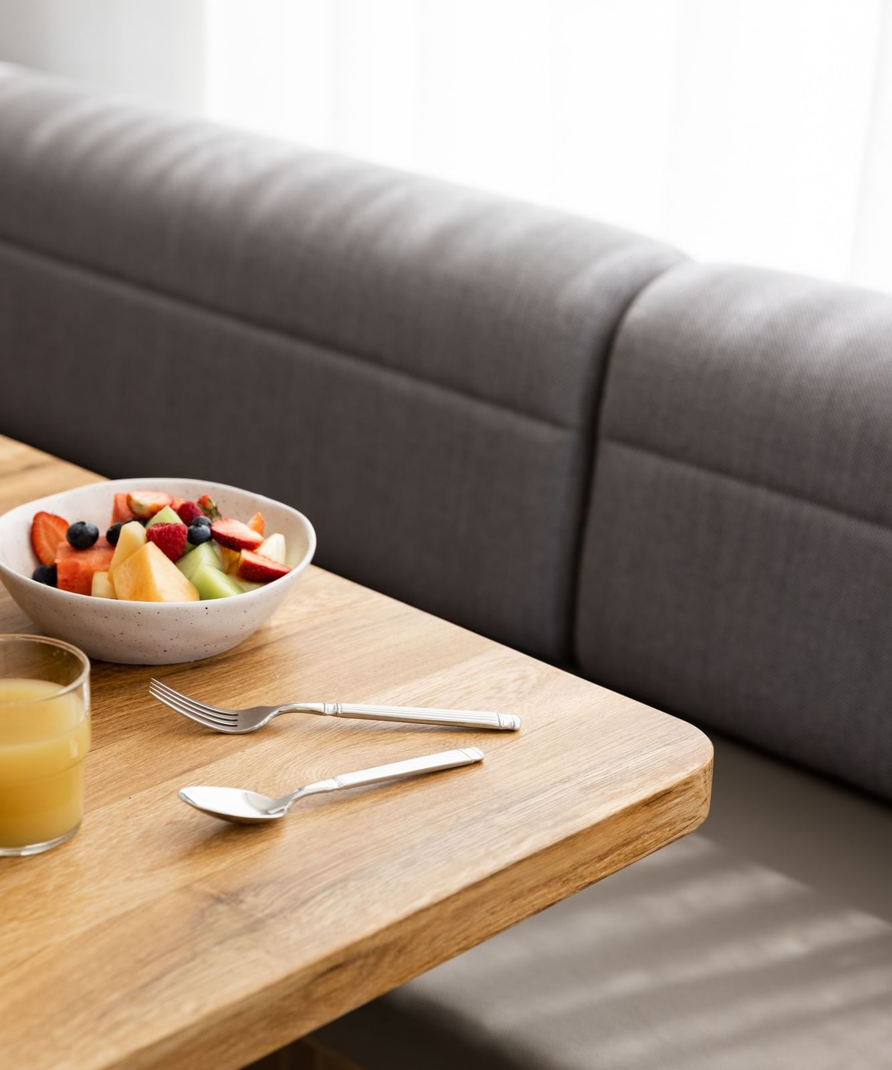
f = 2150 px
Q1. What distance separates the stainless steel fork located at 325,709 from the fork handle located at 415,715, in mm?
A1. Roughly 46 mm

Q2. does the camera sit more than 2000 mm from the fork handle located at 415,715
A2. No

Q3. Along the viewing direction, how far away is the stainless steel fork located at 325,709, in mm?
A3. Roughly 1089 mm

Q4. From the camera, how far is the point at 586,427, in mm?
A4. Roughly 1573 mm

Q5. Estimate the camera's range to the stainless steel spoon located at 280,807. I need it in mm.
A5. Roughly 1005 mm

Q6. In terms of distance from the camera, by what margin does the point at 691,915 exceed the point at 562,858, in mm?
A6. Roughly 321 mm

Q7. Distance between the stainless steel spoon located at 280,807 and the point at 562,858 please
I need it in mm.
A7. Roughly 134 mm

